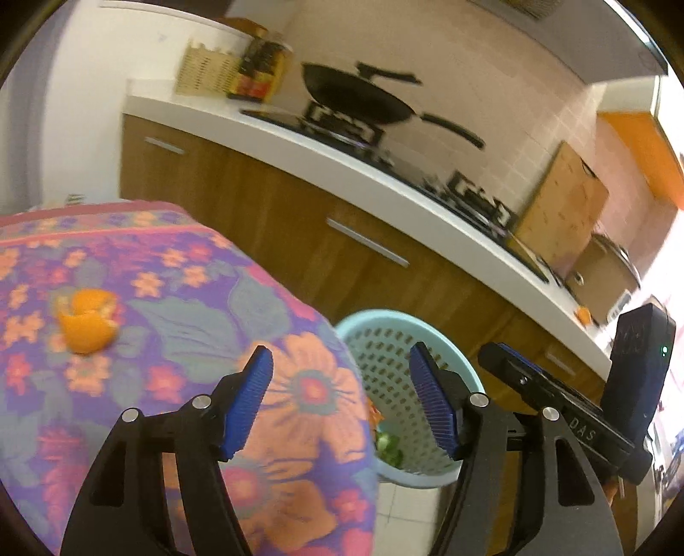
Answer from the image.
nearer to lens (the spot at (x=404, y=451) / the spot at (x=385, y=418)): spot at (x=404, y=451)
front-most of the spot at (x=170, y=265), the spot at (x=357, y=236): spot at (x=170, y=265)
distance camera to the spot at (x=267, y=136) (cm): 35.3
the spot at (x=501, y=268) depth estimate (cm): 35.5
